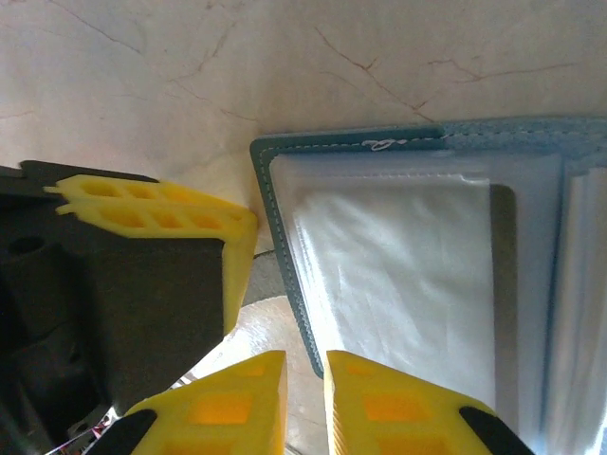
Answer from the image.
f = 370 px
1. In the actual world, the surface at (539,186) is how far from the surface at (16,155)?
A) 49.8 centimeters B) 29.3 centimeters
B
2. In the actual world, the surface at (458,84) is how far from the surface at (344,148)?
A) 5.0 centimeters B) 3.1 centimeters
B
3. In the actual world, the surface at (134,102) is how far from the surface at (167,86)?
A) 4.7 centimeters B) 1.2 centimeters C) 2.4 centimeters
C
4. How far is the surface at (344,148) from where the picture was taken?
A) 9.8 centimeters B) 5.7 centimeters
A
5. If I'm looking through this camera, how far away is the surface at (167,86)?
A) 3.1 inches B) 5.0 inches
B
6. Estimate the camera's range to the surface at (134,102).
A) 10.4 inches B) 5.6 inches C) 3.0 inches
B
